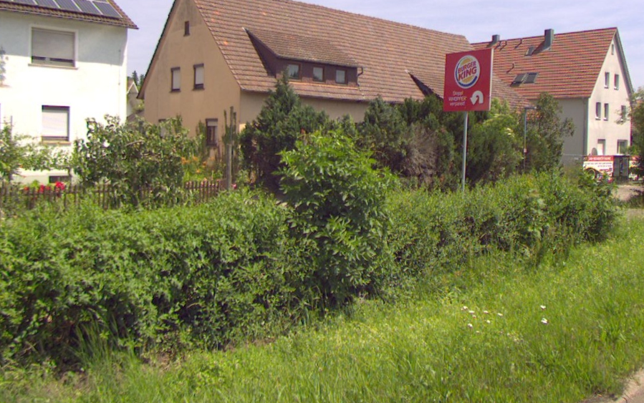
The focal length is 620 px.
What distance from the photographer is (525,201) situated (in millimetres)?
9978

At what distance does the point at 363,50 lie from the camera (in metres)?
37.2

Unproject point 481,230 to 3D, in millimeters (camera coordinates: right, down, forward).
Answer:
(2397, 411, 9499)

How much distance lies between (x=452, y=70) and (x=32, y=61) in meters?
17.6

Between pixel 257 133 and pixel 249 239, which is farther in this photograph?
pixel 257 133

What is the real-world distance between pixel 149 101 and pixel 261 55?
8556 mm

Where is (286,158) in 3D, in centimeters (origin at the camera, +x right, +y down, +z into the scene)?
(-39, -46, 675)

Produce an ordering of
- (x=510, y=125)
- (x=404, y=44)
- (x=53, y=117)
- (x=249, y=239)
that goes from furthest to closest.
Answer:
(x=404, y=44), (x=510, y=125), (x=53, y=117), (x=249, y=239)

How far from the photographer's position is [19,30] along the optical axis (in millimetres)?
21861

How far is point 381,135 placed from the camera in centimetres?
2308

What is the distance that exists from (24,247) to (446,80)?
7.98 metres

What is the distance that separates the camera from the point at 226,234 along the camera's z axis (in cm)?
607

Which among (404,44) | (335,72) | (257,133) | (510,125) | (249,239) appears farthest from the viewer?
(404,44)

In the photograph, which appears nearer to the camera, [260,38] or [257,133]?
[257,133]

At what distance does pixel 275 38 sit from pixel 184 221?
90.5 feet

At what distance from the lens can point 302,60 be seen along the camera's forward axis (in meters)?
31.0

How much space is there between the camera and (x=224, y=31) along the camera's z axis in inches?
1191

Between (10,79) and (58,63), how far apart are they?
1.94m

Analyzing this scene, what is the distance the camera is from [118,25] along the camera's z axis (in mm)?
24126

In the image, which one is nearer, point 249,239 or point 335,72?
point 249,239

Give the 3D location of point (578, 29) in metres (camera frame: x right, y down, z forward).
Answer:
(22.74, -14.74, 54.76)

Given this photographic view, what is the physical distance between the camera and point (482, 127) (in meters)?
29.7

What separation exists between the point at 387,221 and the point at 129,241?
124 inches
